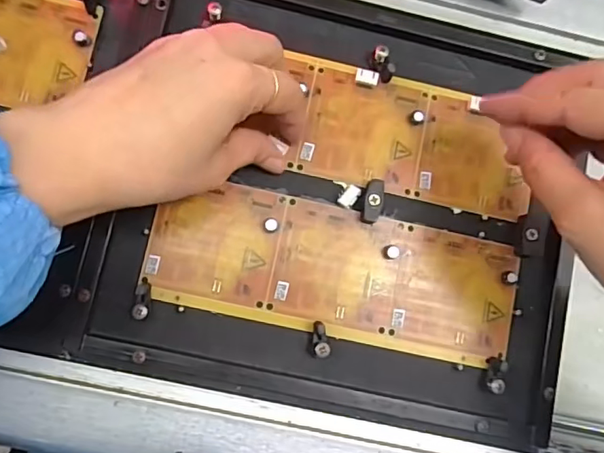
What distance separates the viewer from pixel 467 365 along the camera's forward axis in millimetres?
308

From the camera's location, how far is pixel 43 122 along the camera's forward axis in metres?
0.214

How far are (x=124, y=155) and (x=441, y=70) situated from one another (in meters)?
0.208

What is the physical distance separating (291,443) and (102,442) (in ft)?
0.328

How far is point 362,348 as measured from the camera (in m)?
0.305

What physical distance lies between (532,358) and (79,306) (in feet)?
0.838

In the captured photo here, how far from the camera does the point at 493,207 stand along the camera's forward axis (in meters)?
0.320

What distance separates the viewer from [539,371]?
1.003 feet

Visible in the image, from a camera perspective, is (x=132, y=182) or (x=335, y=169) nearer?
(x=132, y=182)

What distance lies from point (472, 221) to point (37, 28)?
0.278m

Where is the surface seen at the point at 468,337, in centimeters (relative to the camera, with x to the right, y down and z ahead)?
(9.7, 6.4, 31.1)

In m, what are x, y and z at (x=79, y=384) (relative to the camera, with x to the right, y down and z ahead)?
(-0.119, 0.085, 0.283)

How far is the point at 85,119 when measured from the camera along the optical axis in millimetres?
218

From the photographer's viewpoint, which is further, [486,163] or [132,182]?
[486,163]

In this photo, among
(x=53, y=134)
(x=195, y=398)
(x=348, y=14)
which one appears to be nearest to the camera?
(x=53, y=134)

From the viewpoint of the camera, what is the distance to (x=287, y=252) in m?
0.306

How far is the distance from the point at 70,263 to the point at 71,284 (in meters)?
0.012

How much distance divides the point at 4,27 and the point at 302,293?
22.8cm

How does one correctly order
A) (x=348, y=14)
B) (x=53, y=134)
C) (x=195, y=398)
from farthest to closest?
1. (x=348, y=14)
2. (x=195, y=398)
3. (x=53, y=134)

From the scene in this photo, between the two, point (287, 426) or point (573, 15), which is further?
point (573, 15)

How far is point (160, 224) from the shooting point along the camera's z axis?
0.982ft

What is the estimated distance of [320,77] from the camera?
0.318 m

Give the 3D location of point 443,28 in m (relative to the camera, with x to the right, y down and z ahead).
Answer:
(0.086, -0.121, 0.324)
